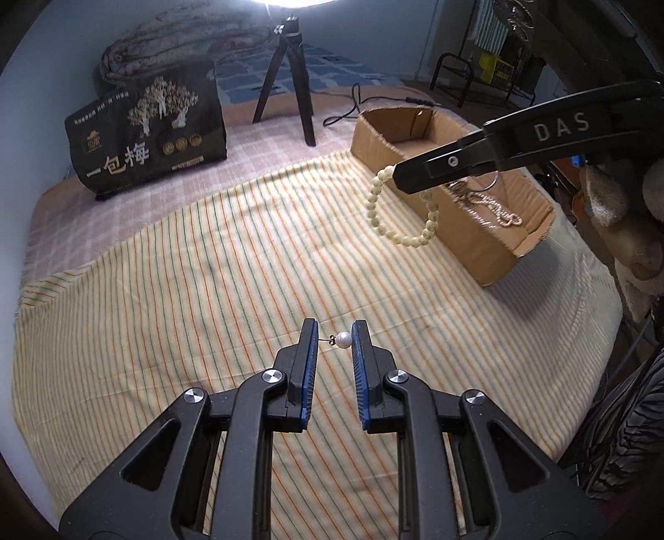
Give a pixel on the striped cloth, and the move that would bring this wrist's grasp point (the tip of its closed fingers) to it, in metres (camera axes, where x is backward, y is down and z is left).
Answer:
(208,266), offset (-0.094, -0.031, 0.119)

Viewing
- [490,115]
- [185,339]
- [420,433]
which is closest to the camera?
[420,433]

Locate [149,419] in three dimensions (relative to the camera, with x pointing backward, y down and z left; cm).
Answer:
(-13.8, 12.8, 15.0)

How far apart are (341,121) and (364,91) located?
20.4 cm

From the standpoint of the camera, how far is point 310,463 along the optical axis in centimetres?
14.7

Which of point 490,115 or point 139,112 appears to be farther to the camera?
point 490,115

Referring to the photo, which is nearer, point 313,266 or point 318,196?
point 313,266

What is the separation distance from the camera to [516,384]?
7.25 inches

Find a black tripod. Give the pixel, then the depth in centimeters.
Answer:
(301, 84), 29.9 centimeters

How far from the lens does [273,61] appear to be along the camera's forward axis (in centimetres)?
28.6

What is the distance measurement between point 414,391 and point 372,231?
0.209 metres

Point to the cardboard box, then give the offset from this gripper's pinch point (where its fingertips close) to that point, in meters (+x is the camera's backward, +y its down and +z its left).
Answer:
(469,249), offset (-0.104, -0.048, -0.140)

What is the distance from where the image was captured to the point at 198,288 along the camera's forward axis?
21.2cm

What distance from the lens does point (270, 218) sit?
0.262 meters

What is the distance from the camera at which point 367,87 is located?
1.744ft

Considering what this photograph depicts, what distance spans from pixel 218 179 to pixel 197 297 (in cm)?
16.4

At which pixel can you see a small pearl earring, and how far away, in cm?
(342, 339), 11.8 cm

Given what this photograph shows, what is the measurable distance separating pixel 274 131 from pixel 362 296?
30.3 cm

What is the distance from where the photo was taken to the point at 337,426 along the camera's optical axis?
0.539 ft

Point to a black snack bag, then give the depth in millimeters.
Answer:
(150, 137), 239 millimeters

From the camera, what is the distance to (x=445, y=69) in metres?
1.695

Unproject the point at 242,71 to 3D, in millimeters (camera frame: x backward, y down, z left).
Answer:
(-632, -632, 297)
